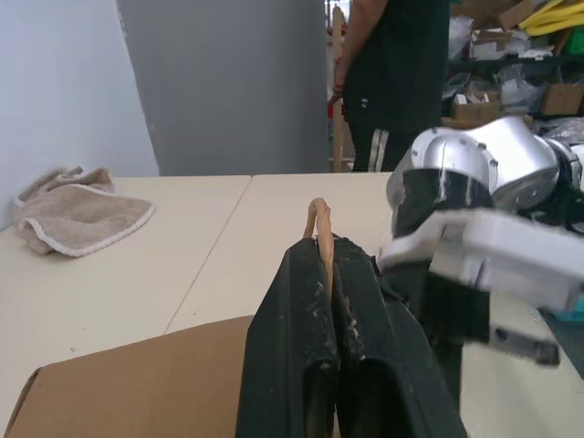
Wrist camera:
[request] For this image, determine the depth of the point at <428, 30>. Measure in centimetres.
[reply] 89.9
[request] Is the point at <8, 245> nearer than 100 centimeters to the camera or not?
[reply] Yes.
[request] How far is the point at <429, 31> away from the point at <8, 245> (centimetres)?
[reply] 100.1
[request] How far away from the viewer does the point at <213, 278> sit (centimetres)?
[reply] 44.1
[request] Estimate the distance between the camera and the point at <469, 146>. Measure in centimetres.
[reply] 23.6
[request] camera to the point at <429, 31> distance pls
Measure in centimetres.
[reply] 89.9
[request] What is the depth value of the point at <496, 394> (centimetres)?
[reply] 28.2
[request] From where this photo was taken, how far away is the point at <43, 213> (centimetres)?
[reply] 53.1
